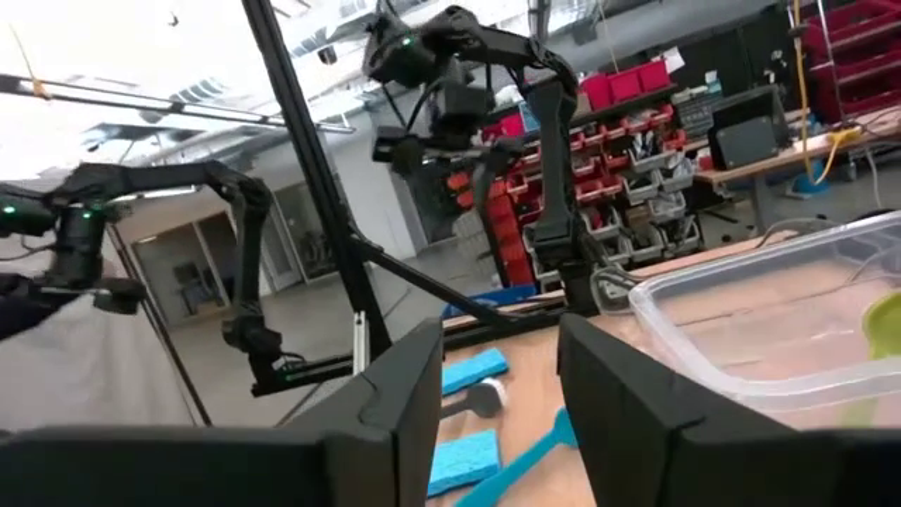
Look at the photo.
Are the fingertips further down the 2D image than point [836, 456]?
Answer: No.
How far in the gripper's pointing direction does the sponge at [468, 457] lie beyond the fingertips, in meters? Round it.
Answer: 0.25 meters or so.
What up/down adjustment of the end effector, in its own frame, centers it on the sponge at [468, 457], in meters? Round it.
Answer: Move 0.28 meters down.
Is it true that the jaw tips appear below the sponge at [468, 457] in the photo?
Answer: No.
